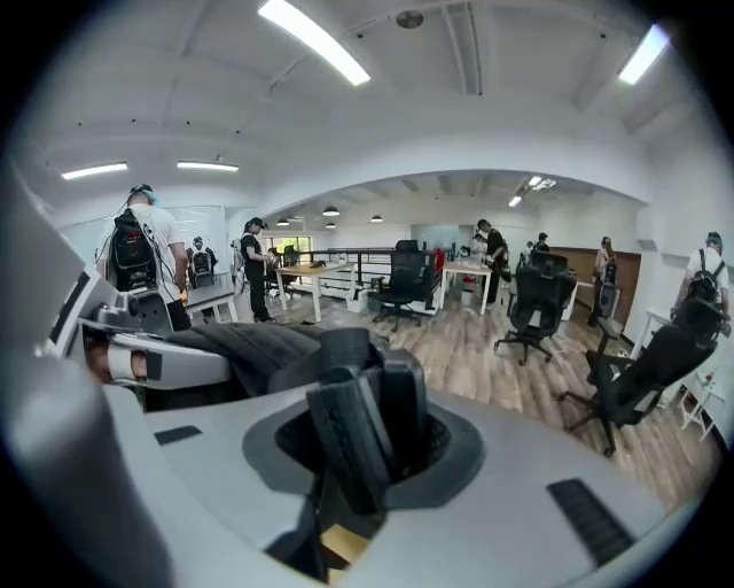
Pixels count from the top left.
Prompt: Checking: how far is the spot at column 416, row 286 from the spot at column 319, row 178, in feet?
Response: About 9.2 ft.

Prompt: Checking: how far is the spot at column 381, row 303 from the spot at column 455, row 363, in feet?
Response: About 5.1 ft.

Prompt: Checking: how far is the spot at column 353, row 316 from the spot at column 401, row 136, in feet?
Response: About 9.8 ft.

Prompt: How far back from the lens is the spot at column 455, row 363, in feet?
Response: About 5.1 ft.

Prompt: Which lies at a shorter distance from the camera: the spot at column 416, row 286 or the spot at column 381, row 303?
Response: The spot at column 416, row 286.

Prompt: How far away does the spot at column 353, row 316 sit from the point where this was shot, in feet?
Response: About 8.9 ft.

